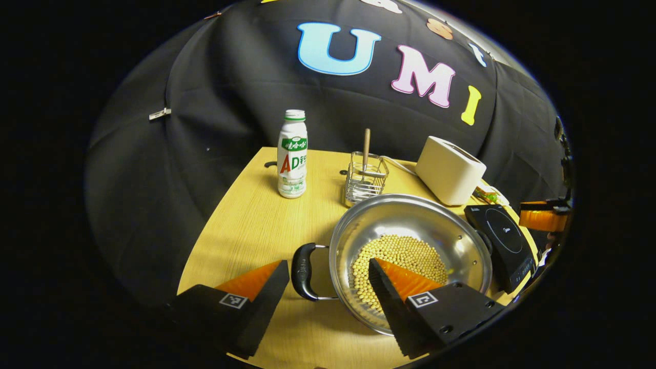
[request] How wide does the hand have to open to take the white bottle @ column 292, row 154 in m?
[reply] 0.054 metres
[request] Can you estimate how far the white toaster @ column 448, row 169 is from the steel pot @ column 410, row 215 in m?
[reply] 0.244 metres
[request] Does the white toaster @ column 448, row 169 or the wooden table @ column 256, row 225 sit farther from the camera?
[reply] The white toaster
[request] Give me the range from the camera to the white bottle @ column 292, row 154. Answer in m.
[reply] 0.281 metres
